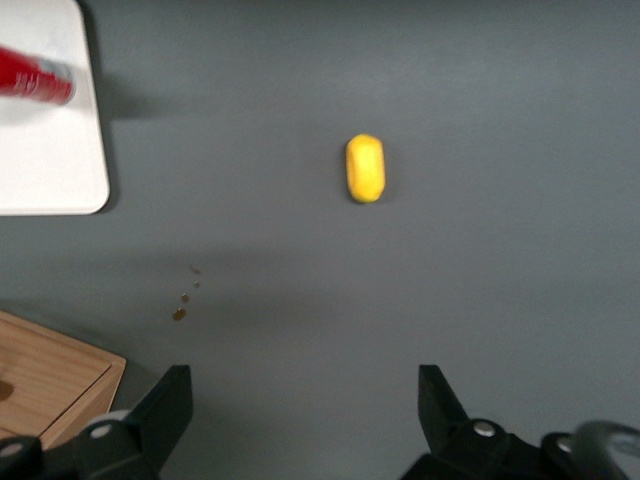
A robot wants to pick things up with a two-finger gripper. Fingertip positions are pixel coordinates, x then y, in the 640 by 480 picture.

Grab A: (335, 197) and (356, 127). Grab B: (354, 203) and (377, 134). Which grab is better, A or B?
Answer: B

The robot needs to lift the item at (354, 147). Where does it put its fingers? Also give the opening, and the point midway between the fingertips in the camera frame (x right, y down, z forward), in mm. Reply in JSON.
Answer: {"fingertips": [[339, 171], [389, 166]], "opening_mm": 63, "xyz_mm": [50, -90, 483]}

